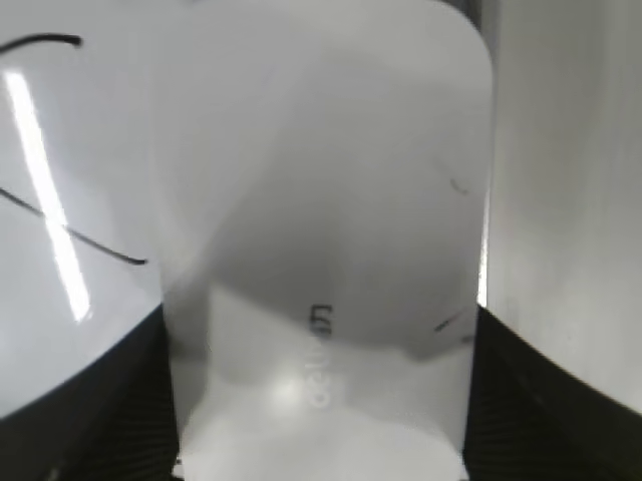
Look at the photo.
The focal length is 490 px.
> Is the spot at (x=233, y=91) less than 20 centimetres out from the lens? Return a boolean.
true
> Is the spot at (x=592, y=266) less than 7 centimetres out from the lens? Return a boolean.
false
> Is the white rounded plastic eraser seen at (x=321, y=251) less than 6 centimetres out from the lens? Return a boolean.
false
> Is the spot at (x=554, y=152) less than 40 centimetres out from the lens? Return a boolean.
true
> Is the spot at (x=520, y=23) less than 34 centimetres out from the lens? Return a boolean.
true
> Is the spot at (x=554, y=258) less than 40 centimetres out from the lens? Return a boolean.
true
